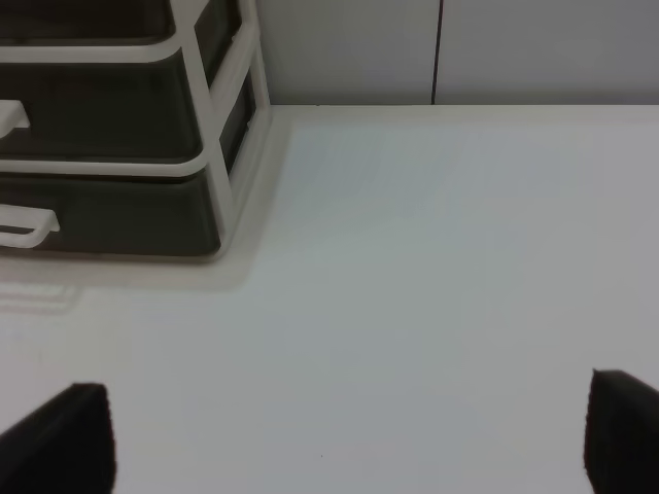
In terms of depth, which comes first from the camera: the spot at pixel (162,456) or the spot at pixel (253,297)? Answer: the spot at pixel (162,456)
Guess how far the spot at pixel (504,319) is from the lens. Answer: approximately 18.3 inches
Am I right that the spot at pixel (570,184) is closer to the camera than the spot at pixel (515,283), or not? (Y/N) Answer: N
